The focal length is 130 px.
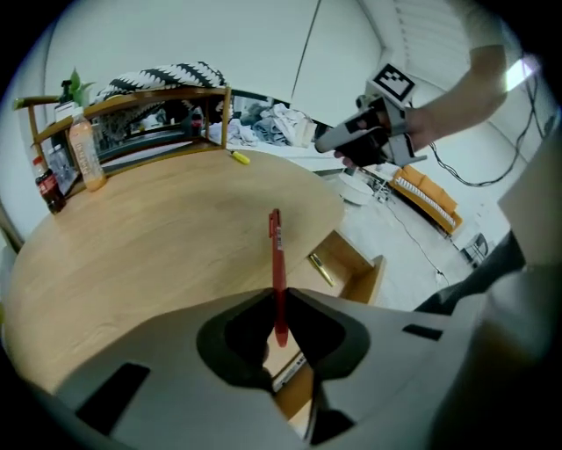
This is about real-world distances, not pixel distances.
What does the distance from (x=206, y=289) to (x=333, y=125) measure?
2.198 m

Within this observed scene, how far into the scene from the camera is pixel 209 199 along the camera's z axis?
23.3 cm

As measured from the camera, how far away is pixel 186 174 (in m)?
0.284

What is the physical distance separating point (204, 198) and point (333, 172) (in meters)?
2.229

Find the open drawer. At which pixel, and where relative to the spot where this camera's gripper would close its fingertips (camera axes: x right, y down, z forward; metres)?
(373, 278), offset (0.192, 0.062, 0.133)

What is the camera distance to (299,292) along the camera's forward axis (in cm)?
9.4

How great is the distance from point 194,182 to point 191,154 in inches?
9.24

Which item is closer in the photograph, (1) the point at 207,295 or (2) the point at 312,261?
(1) the point at 207,295

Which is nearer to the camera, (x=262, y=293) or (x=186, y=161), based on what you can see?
(x=262, y=293)

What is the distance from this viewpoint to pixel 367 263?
11.15 inches

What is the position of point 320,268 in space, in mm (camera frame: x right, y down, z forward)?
(95, 104, 303)

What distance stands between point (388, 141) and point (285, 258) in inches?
9.50

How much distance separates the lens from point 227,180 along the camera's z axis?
0.294 meters

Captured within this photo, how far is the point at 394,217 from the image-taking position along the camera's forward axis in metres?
1.471

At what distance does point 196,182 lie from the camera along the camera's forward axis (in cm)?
26.4

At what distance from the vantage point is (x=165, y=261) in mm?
131

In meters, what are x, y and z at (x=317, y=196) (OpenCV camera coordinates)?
(0.091, -0.073, 0.325)

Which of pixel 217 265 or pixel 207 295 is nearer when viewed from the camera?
pixel 207 295
